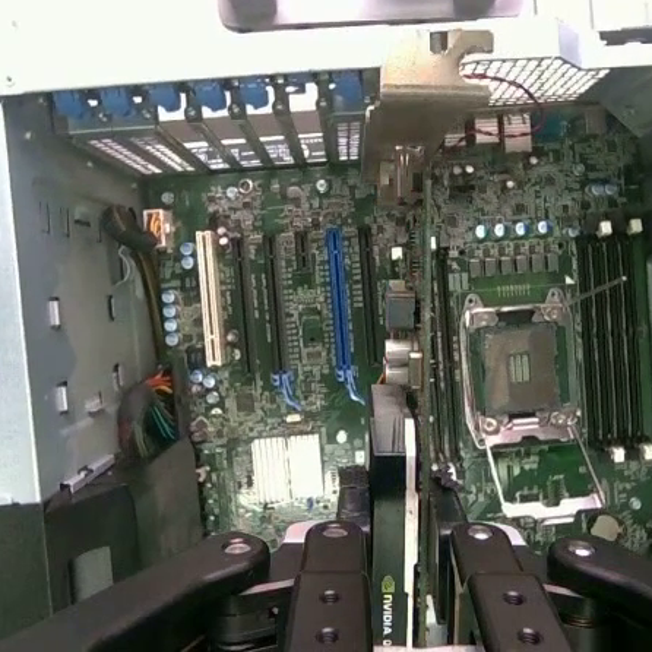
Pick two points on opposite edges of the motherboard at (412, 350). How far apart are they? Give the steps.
Real size ≈ 30.8 cm
Endpoints: (186, 370), (647, 331)
Size in the image = √((647 − 186)² + (370 − 331)²) = 463 px
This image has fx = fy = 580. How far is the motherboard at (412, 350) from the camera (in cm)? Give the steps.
Distance from the camera = focal length × real size ÷ size in the image = 580 × 30.8 ÷ 463 = 38.6 cm
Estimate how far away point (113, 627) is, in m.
0.076
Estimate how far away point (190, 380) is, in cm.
37.2
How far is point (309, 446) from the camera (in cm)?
37.6
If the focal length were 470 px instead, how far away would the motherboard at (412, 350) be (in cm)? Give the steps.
Distance from the camera = focal length × real size ÷ size in the image = 470 × 30.8 ÷ 463 = 31.3 cm
